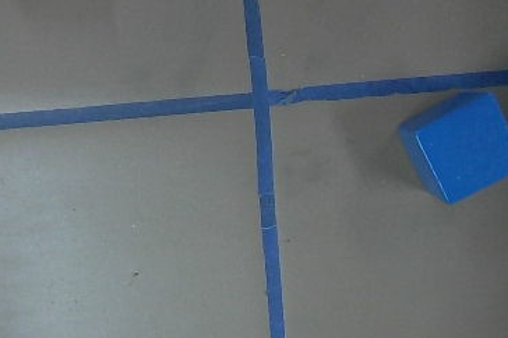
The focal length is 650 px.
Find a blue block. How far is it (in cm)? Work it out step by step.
Position in the image: (462, 147)
Edges: (441, 102), (482, 189)
Size in pixels = √((482 - 441)² + (189 - 102)²) = 96 px
Real size ≈ 5.9 cm
Distance = focal length × real size / size in pixels = 650 × 5.9 / 96 = 39.9 cm
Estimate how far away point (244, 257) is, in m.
0.43
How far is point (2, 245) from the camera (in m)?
0.44
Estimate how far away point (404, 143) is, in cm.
41.1
